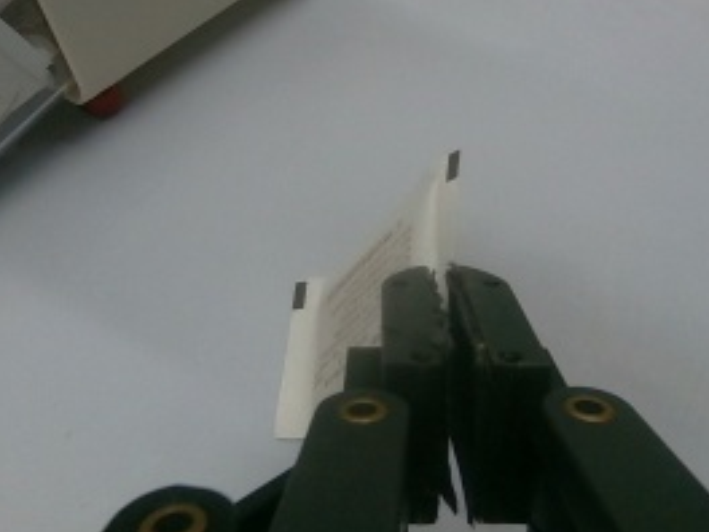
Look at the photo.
### In terms of depth, which comes first from the camera: the surface at <170, 162> or the surface at <286, 261>?
A. the surface at <286, 261>
B. the surface at <170, 162>
A.

### i need the depth for the surface at <232, 267>
A. 0.414 m
B. 0.273 m
C. 0.180 m
D. 0.119 m
C.

### Which one is deeper in the image, the surface at <116, 455> or the surface at <576, 9>?
A. the surface at <116, 455>
B. the surface at <576, 9>
B.

### Between the surface at <444, 116> and the surface at <116, 455>, what's the distance?
A. 0.335 m
B. 0.709 m
C. 0.158 m
D. 0.075 m
C.

### Which of the surface at <81, 318> and the surface at <444, 116> is the camera farther from?
A. the surface at <444, 116>
B. the surface at <81, 318>
A.

